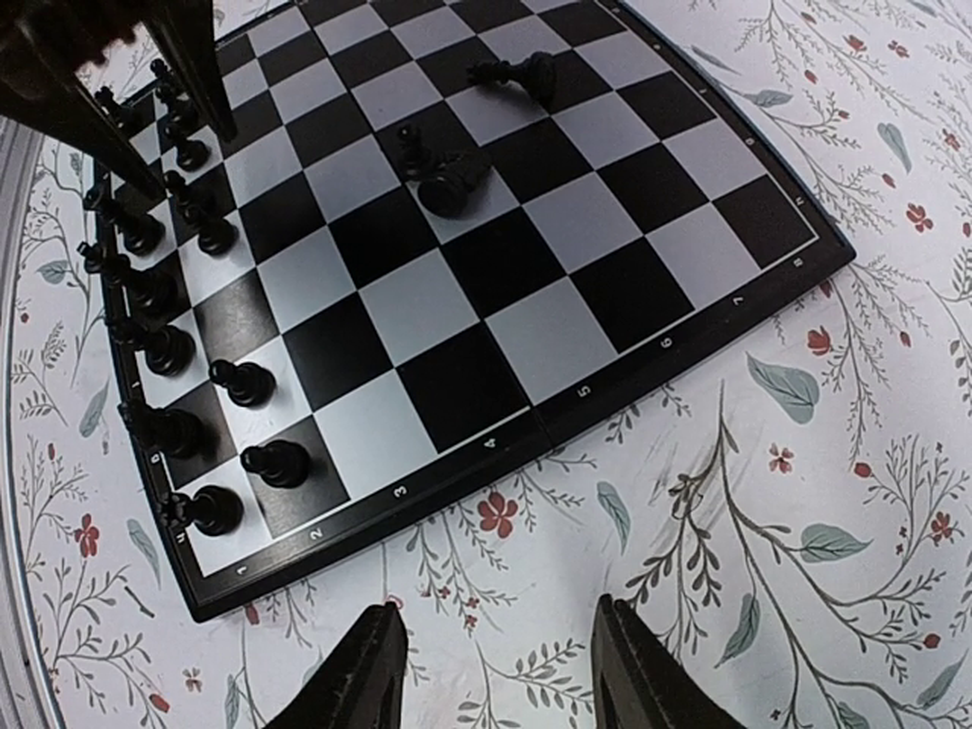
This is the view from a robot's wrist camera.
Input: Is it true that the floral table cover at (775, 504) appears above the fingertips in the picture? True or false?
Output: True.
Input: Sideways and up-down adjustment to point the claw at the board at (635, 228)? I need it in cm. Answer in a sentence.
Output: The alignment correction needed for the board in the gripper frame is 5.0 centimetres to the right and 5.6 centimetres up.
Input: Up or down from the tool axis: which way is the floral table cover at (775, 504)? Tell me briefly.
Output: Shift down.
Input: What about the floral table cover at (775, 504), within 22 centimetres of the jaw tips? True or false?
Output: True.
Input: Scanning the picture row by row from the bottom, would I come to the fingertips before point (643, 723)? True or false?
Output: False.
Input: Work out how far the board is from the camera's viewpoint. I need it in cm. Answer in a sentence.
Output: The distance between the lens and the board is 17.2 centimetres.
